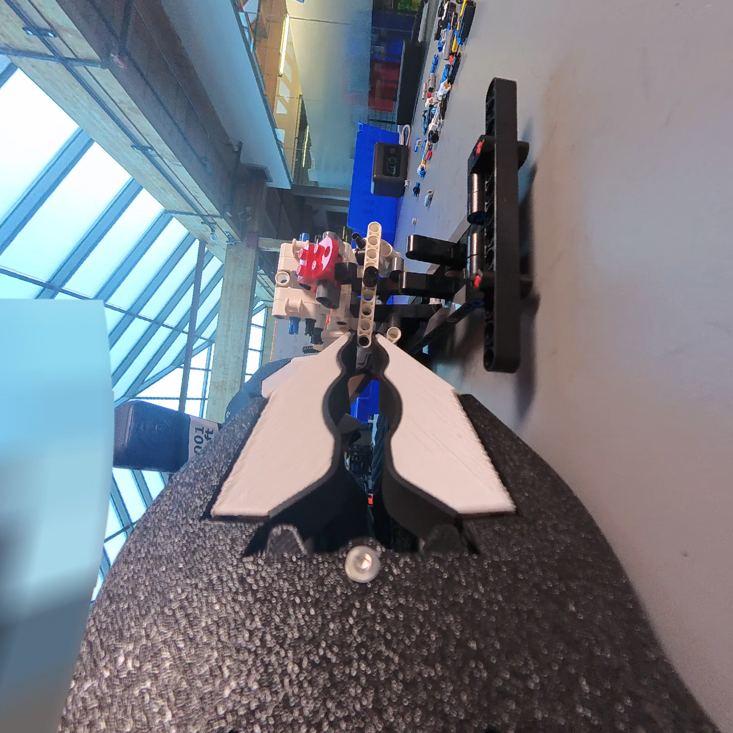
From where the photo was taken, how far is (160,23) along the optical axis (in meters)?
3.388

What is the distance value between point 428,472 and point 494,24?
22.4 centimetres

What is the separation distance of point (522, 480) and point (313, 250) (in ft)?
0.385

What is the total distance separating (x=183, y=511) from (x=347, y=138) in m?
6.146

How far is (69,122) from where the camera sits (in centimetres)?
357.9

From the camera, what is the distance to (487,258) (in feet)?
0.334

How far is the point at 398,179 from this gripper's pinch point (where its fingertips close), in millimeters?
488

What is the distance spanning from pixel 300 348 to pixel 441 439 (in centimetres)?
259.7

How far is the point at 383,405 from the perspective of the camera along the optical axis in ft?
0.352

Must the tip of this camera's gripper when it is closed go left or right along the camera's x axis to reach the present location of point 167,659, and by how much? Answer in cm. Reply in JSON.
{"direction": "left", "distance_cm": 2.7}

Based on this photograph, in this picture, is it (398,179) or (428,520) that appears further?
(398,179)

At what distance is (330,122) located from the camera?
467.9 cm

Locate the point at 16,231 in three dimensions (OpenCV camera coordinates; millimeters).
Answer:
(-4057, -1569, 3566)

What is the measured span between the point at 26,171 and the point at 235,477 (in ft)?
18.161

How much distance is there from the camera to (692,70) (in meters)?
0.055

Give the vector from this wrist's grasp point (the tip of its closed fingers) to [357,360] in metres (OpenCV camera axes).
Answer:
(-0.004, 0.011, 0.007)

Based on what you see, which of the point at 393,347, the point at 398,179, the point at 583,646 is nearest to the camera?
the point at 583,646

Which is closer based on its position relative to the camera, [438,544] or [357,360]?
[438,544]

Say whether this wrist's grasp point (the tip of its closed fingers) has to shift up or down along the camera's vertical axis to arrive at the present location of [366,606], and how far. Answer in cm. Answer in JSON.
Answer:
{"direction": "down", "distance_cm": 5.1}

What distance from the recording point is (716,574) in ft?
0.146

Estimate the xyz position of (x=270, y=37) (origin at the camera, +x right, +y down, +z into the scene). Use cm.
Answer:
(-113.0, -385.4, 360.4)

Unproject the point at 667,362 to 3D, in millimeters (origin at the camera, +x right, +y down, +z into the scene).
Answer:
(53, -1, 54)

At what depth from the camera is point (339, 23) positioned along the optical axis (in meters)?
3.423

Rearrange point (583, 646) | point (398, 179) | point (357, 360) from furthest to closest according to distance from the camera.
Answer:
point (398, 179), point (357, 360), point (583, 646)

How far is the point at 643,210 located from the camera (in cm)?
6.2

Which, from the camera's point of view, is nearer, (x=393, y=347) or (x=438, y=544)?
(x=438, y=544)

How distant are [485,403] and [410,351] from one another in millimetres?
61
